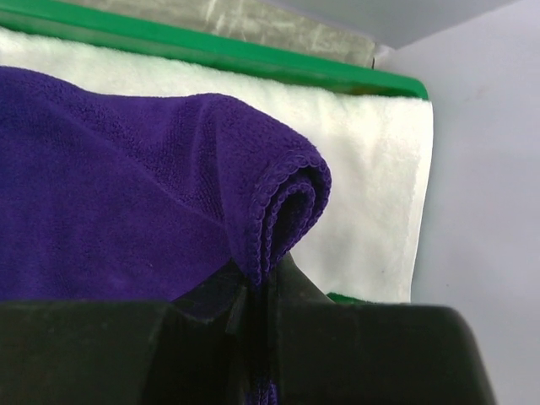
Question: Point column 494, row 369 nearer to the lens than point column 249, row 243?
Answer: no

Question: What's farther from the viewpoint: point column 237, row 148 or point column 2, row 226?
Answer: That would be point column 2, row 226.

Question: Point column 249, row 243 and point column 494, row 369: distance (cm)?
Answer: About 25 cm, straight-line.

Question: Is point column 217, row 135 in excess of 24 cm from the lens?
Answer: no

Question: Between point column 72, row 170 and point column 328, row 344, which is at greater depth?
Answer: I'd go with point column 72, row 170.

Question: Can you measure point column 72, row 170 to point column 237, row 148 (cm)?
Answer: Around 10 cm, point to point.

